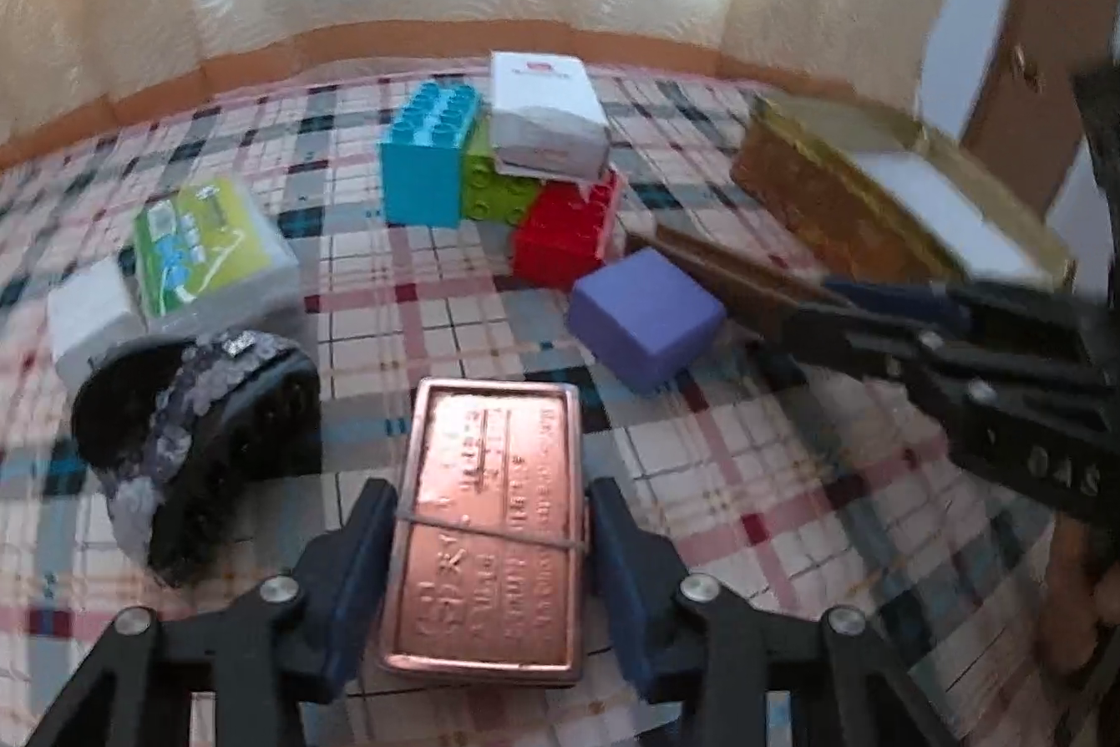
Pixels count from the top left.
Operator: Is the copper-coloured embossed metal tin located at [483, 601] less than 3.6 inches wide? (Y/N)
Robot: Y
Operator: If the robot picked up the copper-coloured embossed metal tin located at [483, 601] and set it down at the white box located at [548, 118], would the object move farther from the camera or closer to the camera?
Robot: farther
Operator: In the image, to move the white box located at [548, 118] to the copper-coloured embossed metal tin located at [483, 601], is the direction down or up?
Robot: down
